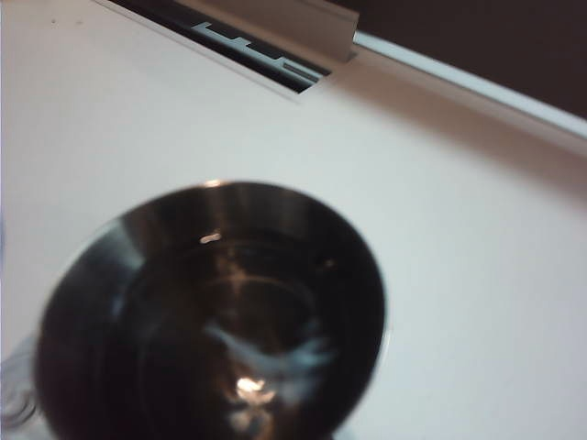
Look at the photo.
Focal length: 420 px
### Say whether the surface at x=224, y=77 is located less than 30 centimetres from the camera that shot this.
No.

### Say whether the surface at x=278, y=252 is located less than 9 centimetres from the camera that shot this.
No.

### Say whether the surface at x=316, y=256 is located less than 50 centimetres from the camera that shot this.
Yes.

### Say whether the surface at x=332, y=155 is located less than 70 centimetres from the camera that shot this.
Yes.

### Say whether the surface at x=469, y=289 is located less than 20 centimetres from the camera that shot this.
No.

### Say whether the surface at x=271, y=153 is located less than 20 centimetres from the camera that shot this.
No.

